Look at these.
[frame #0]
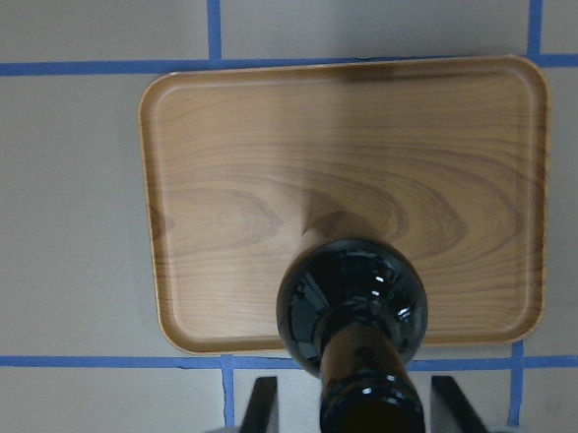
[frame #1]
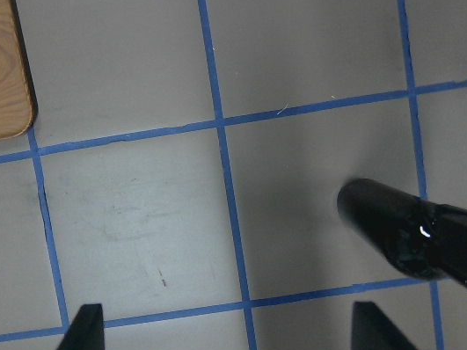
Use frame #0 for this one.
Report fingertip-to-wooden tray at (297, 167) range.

The straight-line distance between the gripper tips and the wooden tray at (297, 167) is 23.0 centimeters.

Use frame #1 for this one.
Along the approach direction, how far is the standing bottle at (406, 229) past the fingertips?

The standing bottle at (406, 229) lies ahead of the gripper tips, along the gripper axis, by 19.4 centimeters.

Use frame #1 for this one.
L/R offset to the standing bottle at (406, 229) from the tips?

To be in line with the standing bottle at (406, 229), the fingertips should slide 17.4 centimeters right.

